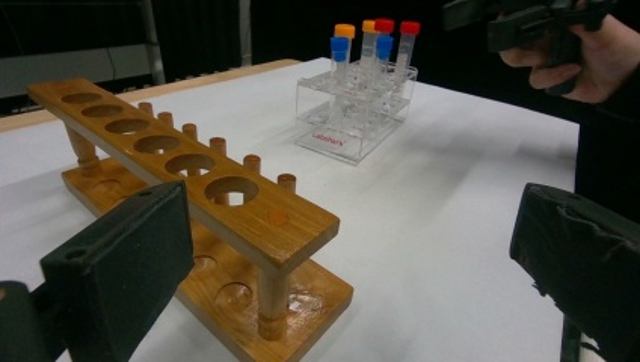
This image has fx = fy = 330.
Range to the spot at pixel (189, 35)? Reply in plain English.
Close to 229.4 centimetres.

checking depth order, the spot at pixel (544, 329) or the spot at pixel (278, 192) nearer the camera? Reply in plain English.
It looks like the spot at pixel (278, 192) is nearer.

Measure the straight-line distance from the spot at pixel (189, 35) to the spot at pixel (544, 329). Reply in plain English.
Roughly 260.2 centimetres.

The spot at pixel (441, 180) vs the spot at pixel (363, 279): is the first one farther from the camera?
yes

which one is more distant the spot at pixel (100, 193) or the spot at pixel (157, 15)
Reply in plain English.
That's the spot at pixel (157, 15).

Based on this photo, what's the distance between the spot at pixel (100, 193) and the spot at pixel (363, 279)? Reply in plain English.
roughly 20.2 centimetres

